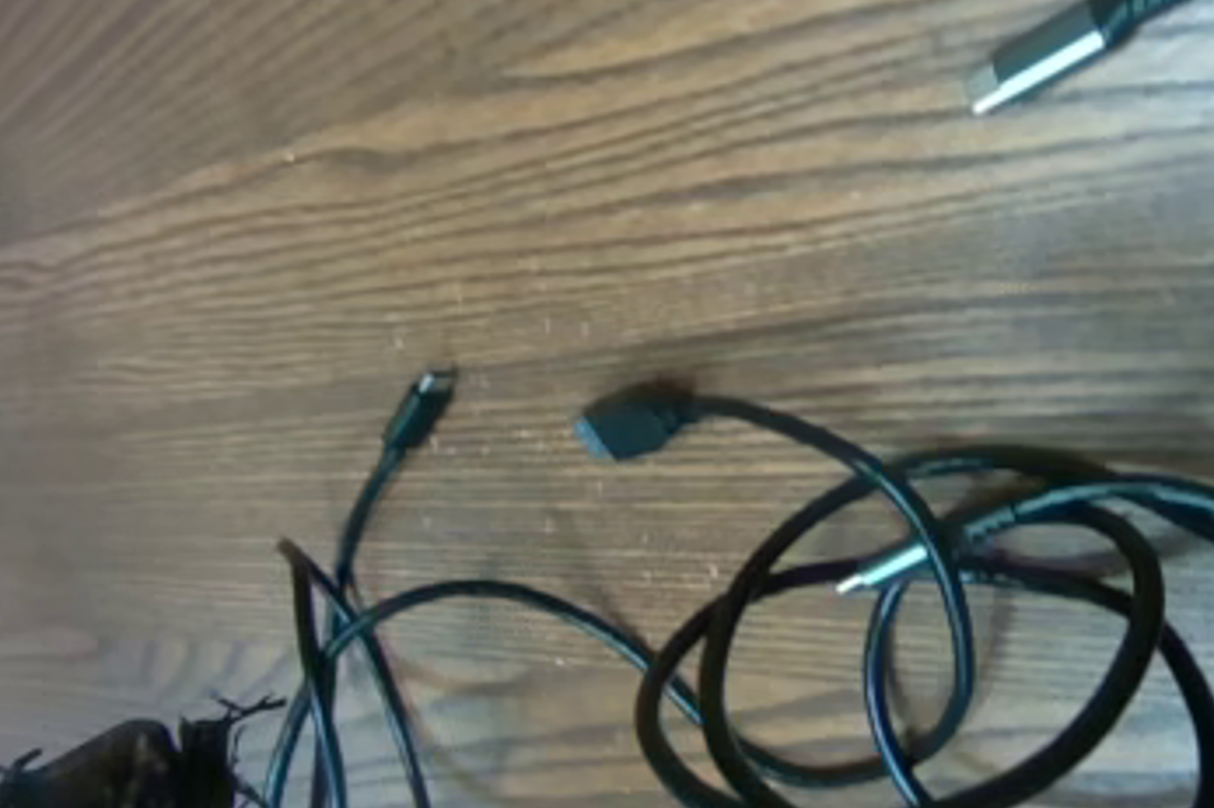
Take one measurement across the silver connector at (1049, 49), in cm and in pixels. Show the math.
Physical size ≈ 2.7 cm
Opposite edges: (970, 92), (1100, 23)
Apparent size = √((1100 − 970)² + (92 − 23)²) = 147 px
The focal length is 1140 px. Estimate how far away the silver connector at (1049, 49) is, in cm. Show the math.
Distance = focal length × physical size ÷ apparent size = 1140 × 2.7 ÷ 147 = 20.9 cm
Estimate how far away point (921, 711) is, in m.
0.267
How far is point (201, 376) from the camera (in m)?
0.388
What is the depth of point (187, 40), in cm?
34.8
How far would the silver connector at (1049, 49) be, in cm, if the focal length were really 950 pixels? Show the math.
Distance = focal length × physical size ÷ apparent size = 950 × 2.7 ÷ 147 = 17.4 cm
